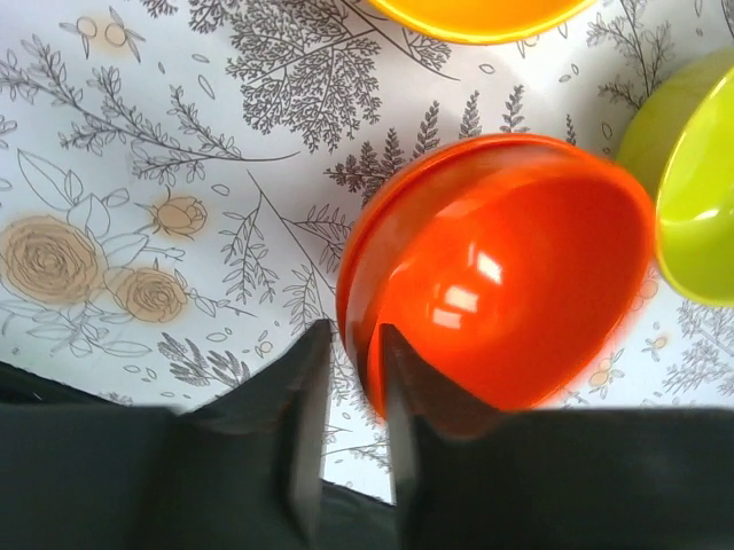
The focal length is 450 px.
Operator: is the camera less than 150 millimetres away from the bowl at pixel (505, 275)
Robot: no
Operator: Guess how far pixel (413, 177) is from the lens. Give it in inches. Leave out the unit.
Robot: 5.1
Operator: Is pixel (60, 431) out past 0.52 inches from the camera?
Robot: yes
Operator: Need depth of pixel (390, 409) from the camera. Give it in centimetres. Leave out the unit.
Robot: 12.7
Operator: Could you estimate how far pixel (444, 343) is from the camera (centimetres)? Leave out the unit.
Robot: 18.7
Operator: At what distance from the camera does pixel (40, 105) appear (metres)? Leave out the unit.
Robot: 0.160
